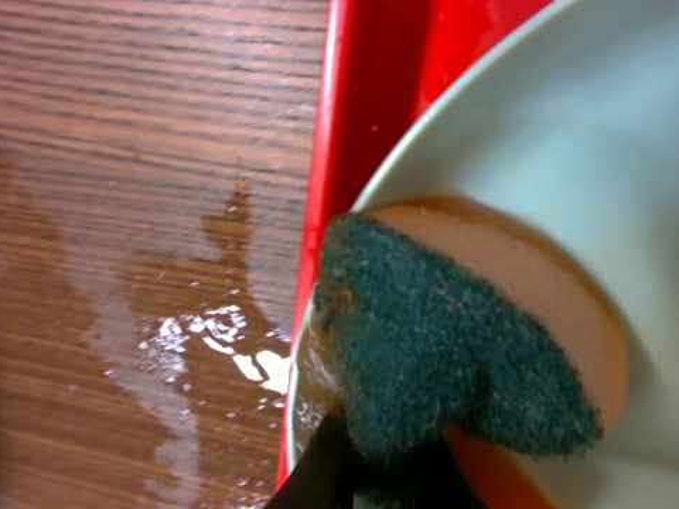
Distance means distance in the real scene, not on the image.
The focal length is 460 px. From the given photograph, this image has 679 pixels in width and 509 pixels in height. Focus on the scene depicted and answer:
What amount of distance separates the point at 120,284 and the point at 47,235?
0.03 meters

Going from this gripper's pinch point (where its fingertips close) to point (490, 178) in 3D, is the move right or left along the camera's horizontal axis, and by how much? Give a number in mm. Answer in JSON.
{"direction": "right", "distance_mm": 20}

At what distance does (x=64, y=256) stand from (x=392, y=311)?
10.0 cm

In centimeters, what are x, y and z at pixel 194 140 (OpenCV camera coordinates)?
(-3.3, -2.6, 10.8)

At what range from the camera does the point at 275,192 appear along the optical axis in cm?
10.5

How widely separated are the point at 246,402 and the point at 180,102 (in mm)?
76

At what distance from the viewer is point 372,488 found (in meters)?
0.07

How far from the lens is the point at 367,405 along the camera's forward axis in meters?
0.07

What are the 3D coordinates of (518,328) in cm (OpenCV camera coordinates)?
(3.0, 1.2, 7.4)

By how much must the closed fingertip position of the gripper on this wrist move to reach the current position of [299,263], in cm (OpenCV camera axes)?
(-1.7, -3.2, 1.2)

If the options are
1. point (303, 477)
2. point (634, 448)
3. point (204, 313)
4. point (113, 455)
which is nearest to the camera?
point (303, 477)

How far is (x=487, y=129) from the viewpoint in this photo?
0.08m

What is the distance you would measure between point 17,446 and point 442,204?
16.0cm

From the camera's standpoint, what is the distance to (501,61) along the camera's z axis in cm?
7.0

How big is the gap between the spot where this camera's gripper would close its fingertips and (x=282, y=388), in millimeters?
32

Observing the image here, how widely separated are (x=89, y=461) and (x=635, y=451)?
0.15m

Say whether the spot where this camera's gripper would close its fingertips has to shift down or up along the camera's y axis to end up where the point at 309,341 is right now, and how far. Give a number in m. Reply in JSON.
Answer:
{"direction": "up", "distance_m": 0.019}

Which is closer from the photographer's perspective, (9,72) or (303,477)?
(303,477)

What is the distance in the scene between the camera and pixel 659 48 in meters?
0.07

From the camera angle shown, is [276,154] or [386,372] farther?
[276,154]

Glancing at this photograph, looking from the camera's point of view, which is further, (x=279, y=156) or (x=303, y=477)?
(x=279, y=156)

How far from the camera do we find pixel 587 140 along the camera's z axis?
3.02 inches

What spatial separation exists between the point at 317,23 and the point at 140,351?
0.10 m

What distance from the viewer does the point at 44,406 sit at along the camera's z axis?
0.15m

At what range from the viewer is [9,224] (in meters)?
0.13

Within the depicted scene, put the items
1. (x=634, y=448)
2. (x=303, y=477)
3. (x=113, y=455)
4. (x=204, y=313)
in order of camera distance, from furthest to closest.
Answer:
(x=113, y=455)
(x=204, y=313)
(x=634, y=448)
(x=303, y=477)

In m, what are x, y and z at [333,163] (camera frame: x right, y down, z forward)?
(-0.001, -0.016, 0.082)
